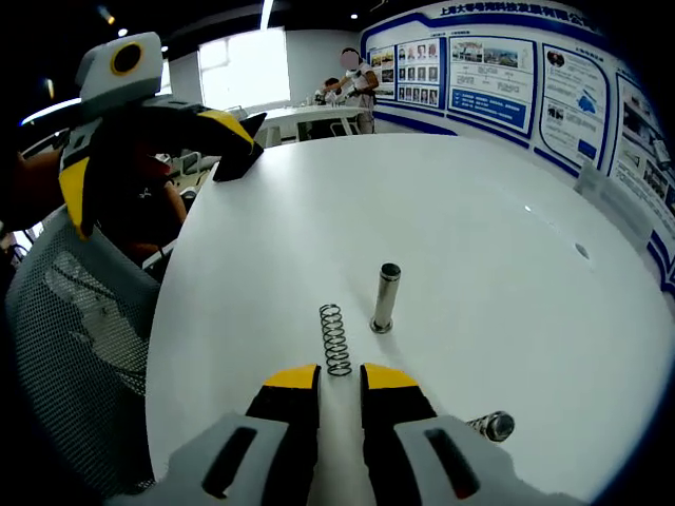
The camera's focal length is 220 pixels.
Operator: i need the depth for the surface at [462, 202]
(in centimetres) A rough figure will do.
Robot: 30 cm
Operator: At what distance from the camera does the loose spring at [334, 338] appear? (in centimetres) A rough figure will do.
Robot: 15 cm
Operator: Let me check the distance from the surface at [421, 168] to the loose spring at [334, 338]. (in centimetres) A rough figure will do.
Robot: 39 cm
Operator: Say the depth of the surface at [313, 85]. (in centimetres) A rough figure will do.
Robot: 339 cm
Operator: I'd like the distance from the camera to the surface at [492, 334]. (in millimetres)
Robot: 142 mm
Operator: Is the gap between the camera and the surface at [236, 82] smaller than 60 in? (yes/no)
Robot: no
